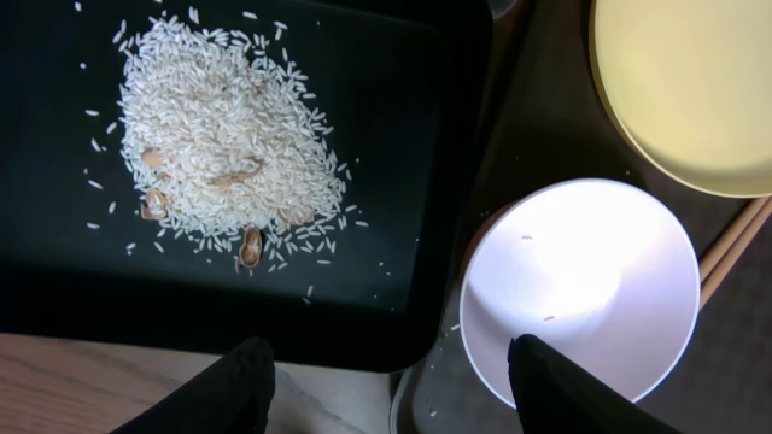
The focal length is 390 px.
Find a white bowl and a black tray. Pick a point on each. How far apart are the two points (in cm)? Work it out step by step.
White bowl: pixel (583, 271), depth ≈ 23.0 cm
Black tray: pixel (390, 56), depth ≈ 20.6 cm
Gap in the image plane ≈ 16.3 cm
Depth gap = 23.0 - 20.6 = 2.4 cm
Total distance = √(gap in the image plane² + depth gap²) = √(16.3² + 2.4²) = 16.5 cm
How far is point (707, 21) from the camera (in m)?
0.217
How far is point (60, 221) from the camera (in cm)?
20.3
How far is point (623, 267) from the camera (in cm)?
22.4
